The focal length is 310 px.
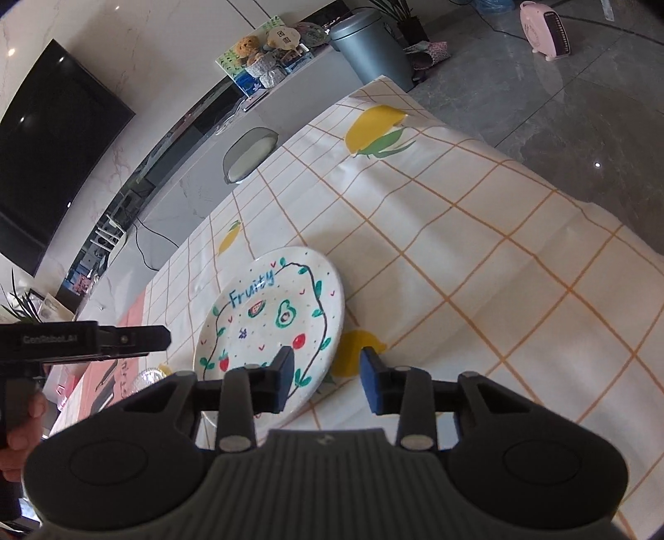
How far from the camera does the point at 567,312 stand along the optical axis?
11.4 cm

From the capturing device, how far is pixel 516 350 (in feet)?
0.403

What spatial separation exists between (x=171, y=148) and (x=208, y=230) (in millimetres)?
1330

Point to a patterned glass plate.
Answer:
[150,376]

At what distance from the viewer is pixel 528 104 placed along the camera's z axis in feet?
2.354

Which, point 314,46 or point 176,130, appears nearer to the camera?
point 314,46

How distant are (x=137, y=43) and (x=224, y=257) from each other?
1.492 metres

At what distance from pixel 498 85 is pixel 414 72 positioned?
0.427 meters

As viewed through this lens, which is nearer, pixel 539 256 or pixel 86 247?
pixel 539 256

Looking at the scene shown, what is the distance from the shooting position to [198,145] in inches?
53.98

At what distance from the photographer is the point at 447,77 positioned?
40.57 inches

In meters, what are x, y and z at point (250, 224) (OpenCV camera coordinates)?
(-0.086, -0.061, 0.335)

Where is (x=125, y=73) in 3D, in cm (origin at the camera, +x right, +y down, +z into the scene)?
(-97.3, -99.4, 101.6)

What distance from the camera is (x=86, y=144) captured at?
106.6cm

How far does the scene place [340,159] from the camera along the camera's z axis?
29.8cm

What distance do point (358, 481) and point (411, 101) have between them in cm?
46.7

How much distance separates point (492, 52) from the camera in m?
0.975

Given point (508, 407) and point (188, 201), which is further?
point (188, 201)
